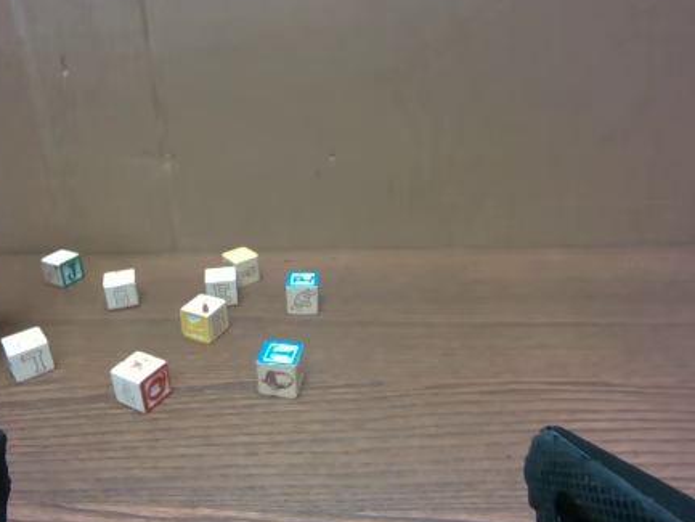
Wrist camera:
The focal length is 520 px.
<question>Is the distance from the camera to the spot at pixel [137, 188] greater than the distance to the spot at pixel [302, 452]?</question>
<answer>Yes</answer>
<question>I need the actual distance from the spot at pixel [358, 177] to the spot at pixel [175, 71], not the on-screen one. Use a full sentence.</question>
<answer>Taking depth into account, the spot at pixel [358, 177] and the spot at pixel [175, 71] are 235mm apart.</answer>
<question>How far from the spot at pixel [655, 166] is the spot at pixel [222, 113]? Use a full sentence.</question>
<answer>A string stretched from the spot at pixel [222, 113] to the spot at pixel [655, 166] would measure 484mm.</answer>
